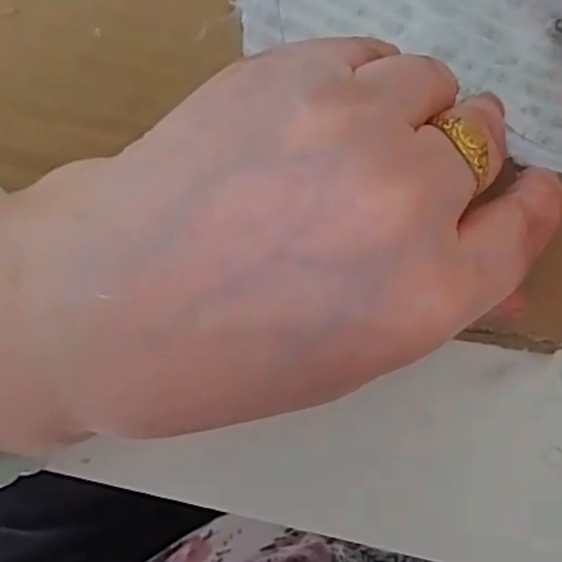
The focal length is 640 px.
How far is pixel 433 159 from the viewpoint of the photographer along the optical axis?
0.419 ft

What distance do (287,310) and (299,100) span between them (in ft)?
0.13

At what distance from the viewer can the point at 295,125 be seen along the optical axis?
0.12 metres

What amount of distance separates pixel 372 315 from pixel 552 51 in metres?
0.12

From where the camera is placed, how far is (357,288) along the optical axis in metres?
0.12

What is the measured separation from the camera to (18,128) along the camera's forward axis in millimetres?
195

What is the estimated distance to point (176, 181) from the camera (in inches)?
5.12

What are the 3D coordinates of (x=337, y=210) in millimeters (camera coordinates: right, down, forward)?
(11, -13, 119)

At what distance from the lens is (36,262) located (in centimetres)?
13.8

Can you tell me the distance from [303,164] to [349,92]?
0.02 metres

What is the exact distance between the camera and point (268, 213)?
0.12 metres

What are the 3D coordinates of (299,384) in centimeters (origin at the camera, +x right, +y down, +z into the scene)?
(0.5, 2.1, 13.7)

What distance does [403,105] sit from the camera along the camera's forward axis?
0.434 feet

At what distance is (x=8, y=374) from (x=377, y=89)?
9.7cm

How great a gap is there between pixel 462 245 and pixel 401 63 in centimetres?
4.5

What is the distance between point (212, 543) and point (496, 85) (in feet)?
0.82

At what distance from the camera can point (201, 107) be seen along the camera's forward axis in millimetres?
131

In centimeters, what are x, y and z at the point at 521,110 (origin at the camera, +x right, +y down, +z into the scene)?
(7.6, -5.4, 19.0)
